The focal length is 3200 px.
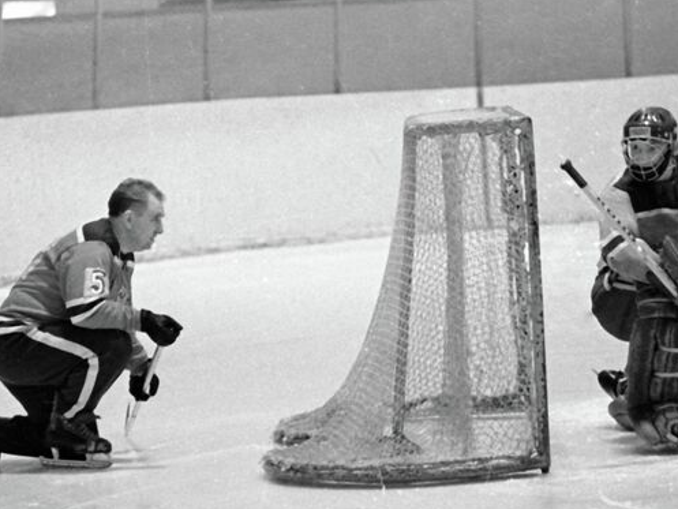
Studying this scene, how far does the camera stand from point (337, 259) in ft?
58.3

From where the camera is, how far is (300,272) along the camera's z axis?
1692 centimetres

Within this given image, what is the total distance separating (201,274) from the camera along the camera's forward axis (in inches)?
676

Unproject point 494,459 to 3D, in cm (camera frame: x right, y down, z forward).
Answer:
(39, 51, 800)

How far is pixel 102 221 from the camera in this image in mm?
8937

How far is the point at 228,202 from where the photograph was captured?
1923 centimetres

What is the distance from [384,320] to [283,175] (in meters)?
11.0

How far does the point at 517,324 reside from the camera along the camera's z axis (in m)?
8.18

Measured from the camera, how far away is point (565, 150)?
20.2 metres

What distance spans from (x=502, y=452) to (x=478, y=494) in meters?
0.47

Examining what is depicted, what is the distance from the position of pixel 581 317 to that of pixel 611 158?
6.99 meters

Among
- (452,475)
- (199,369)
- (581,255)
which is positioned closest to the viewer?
(452,475)

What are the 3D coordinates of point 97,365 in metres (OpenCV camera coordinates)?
(-0.67, 0.31, 8.93)

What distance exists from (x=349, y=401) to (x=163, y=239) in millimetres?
9982

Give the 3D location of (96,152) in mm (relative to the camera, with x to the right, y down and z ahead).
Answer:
(-1393, -587, 18379)

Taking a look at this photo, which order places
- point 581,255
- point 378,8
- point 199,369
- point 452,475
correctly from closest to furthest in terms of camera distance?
point 452,475 → point 199,369 → point 581,255 → point 378,8

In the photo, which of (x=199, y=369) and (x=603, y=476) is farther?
(x=199, y=369)

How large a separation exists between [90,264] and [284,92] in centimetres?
1143

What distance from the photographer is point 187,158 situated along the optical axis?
62.2 feet

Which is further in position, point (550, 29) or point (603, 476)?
point (550, 29)

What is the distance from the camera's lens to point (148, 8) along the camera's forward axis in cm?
1957

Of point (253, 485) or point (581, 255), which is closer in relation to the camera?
point (253, 485)

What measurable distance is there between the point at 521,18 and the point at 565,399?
10.4 meters
